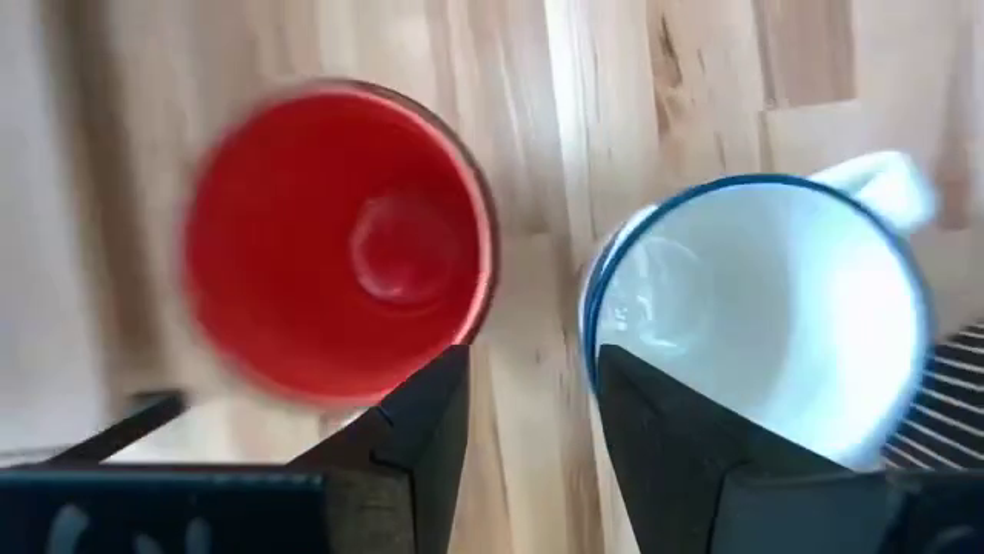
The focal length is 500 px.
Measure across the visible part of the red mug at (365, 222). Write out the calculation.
True span: about 8.6 cm
Opposite edges: (202, 330), (468, 155)
Apparent span = sqrt((468 - 202)^2 + (330 - 155)^2) = 318 px
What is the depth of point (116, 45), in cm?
23.2
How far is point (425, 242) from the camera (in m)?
0.23
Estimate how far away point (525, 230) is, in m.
0.23
